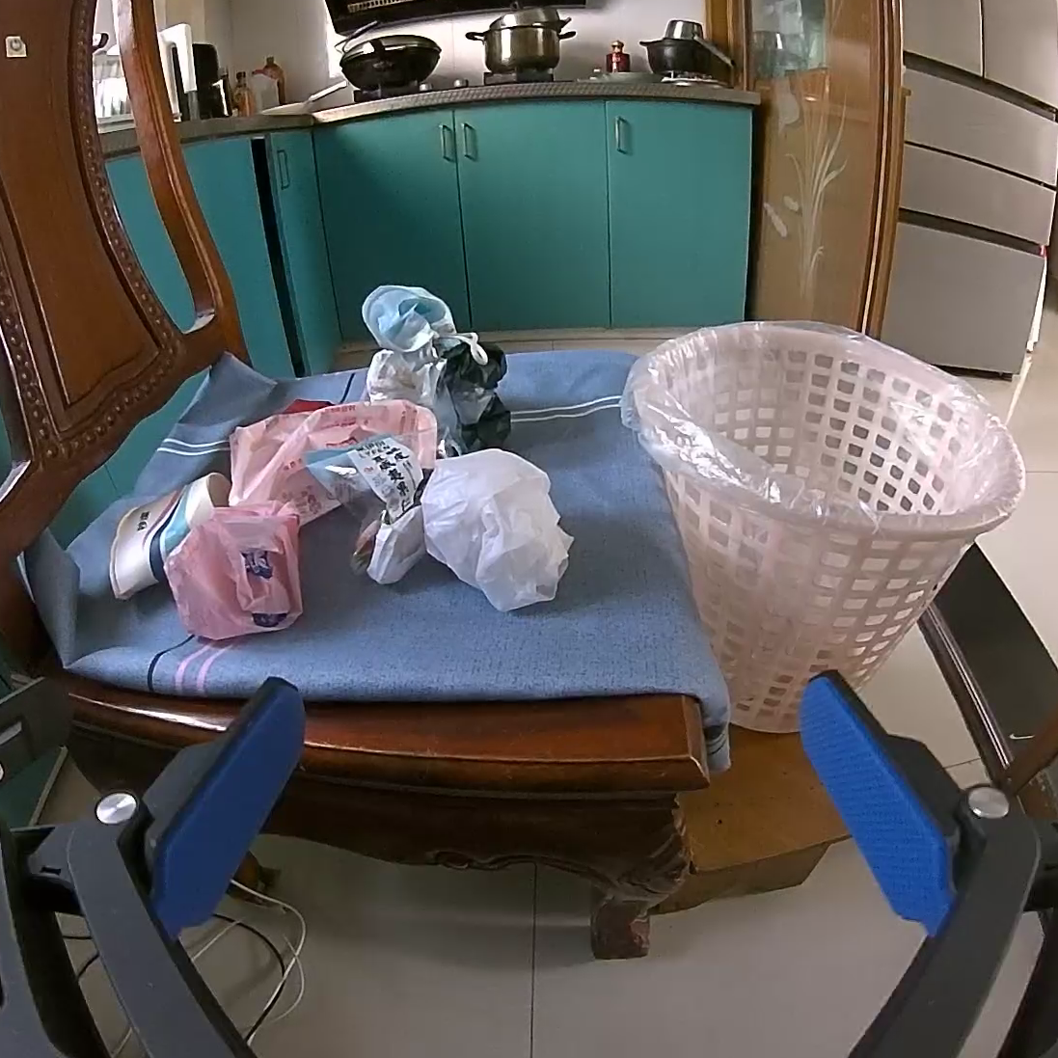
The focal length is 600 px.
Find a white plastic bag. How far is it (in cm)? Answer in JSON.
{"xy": [502, 528], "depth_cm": 25.9}
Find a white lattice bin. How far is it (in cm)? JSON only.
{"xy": [830, 503], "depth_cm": 26.8}
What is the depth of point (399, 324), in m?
0.390
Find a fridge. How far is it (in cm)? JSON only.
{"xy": [980, 127], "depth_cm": 111.7}
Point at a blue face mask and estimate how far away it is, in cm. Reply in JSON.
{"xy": [401, 315], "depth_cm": 39.6}
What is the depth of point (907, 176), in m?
1.255
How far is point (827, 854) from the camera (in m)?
0.524
